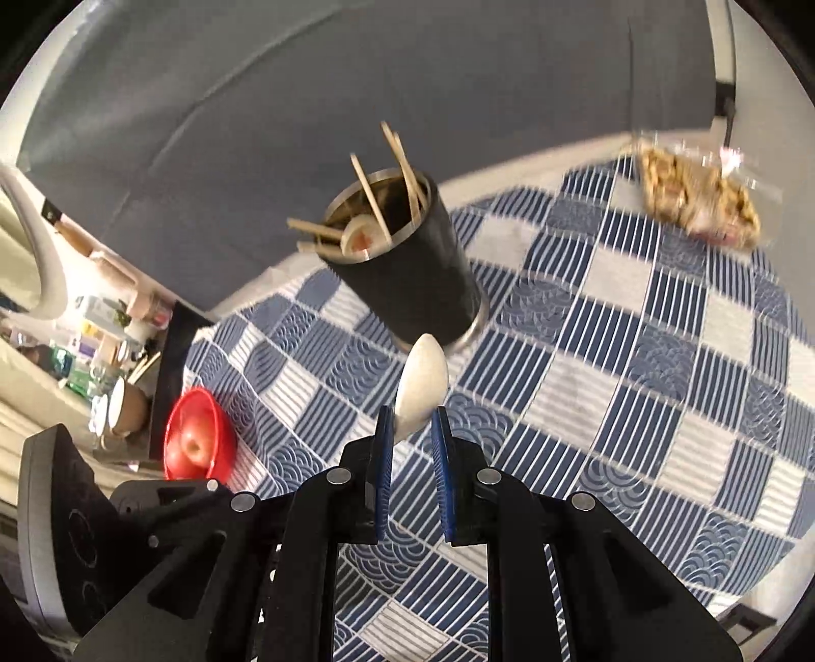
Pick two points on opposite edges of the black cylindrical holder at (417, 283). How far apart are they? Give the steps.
Real size: about 9.3 cm
Edge pixels: (366, 304), (453, 229)
Size in pixels = sqrt((453 - 366)^2 + (304 - 229)^2) = 115 px
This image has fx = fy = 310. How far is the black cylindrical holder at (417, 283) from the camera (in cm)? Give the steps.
Distance from the camera = focal length * real size / size in pixels = 310 * 9.3 / 115 = 25.1 cm
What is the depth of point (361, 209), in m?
0.262
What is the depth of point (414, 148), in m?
0.381
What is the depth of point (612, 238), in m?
0.301
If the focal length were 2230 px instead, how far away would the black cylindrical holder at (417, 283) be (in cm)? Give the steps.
Distance from the camera = focal length * real size / size in pixels = 2230 * 9.3 / 115 = 180.3 cm
